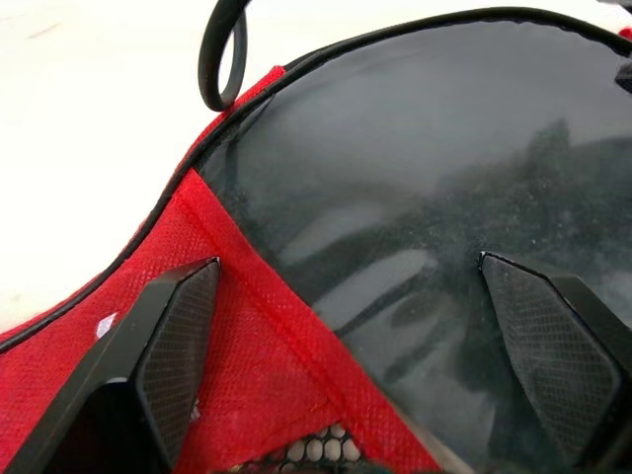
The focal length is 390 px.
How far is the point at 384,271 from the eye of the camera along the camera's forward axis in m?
0.104

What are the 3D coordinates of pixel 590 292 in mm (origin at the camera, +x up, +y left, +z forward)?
(-11, -53, 73)

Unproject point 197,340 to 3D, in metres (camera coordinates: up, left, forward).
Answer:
(-0.022, 0.024, 0.082)

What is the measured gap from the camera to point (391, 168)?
0.118m

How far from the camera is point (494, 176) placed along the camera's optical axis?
119 millimetres

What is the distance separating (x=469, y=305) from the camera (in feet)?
0.327

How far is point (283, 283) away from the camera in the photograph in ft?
0.320

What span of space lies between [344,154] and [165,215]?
0.059 meters

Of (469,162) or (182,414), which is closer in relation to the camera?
(182,414)

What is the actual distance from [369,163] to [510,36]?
0.081 metres

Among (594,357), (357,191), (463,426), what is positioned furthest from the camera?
(357,191)

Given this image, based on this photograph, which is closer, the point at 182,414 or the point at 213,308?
the point at 182,414

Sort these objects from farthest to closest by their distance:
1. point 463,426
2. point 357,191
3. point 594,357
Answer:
point 357,191
point 463,426
point 594,357

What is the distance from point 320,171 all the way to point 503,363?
70 millimetres

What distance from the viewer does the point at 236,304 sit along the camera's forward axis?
100 mm

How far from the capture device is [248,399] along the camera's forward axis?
0.087 meters

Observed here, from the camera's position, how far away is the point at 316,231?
0.109 m

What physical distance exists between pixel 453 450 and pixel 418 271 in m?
0.043

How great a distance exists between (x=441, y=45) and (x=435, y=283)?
0.301 feet

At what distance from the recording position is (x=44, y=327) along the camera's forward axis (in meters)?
0.098

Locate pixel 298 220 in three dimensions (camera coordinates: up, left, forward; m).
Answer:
(0.004, 0.004, 0.111)

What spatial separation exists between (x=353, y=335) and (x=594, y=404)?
0.048 meters
